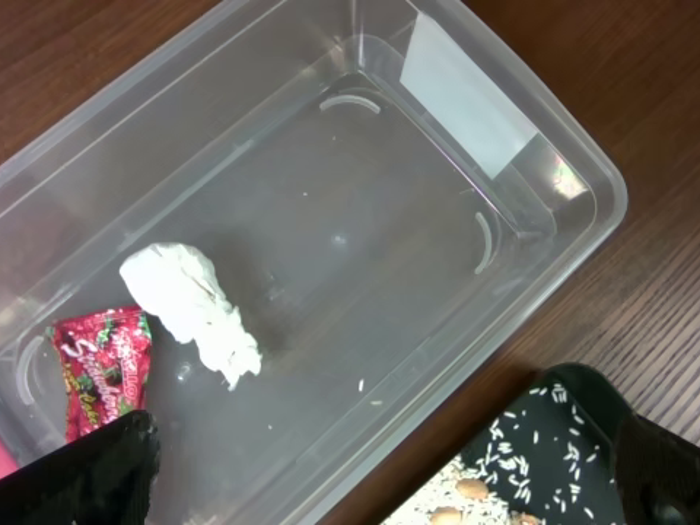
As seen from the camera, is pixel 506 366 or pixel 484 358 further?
pixel 506 366

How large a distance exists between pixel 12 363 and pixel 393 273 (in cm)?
22.7

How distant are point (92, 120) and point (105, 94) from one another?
0.013 metres

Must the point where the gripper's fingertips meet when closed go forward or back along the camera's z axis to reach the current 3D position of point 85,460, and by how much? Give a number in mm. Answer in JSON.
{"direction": "back", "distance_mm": 18}

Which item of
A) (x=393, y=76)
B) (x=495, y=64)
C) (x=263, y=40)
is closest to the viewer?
(x=495, y=64)

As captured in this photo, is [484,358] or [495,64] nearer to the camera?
[484,358]

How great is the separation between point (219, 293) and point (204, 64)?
11.5 cm

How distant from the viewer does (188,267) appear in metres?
0.257

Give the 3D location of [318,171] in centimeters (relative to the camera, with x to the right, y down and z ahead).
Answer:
(-1.9, -5.8, 30.2)

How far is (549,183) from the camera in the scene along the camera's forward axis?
23.3cm

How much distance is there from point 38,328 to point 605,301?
1.126 ft

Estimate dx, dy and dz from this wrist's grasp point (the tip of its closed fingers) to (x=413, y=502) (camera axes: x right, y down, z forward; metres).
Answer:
(0.030, 0.102, 0.173)

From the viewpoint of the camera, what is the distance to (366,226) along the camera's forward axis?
0.967 ft

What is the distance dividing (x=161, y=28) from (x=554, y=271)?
0.974ft

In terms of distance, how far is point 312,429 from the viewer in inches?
10.87

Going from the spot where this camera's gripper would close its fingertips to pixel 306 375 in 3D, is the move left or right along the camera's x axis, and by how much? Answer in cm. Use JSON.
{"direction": "left", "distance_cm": 3.2}

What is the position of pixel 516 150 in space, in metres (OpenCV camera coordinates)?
(0.086, -0.057, 0.237)

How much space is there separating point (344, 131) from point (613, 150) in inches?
7.04

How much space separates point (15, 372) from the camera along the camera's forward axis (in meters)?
0.285

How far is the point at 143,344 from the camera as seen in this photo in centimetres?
27.5

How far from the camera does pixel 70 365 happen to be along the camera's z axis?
272mm

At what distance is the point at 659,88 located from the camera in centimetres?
30.8

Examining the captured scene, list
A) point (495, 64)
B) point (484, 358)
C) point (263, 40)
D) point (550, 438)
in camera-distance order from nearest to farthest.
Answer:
point (484, 358) → point (495, 64) → point (263, 40) → point (550, 438)

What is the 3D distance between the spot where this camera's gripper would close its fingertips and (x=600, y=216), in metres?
0.156

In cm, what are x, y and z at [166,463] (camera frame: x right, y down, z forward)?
(-10.3, 11.4, 27.7)

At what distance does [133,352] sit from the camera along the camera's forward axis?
10.83 inches

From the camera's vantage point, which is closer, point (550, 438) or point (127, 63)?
point (550, 438)
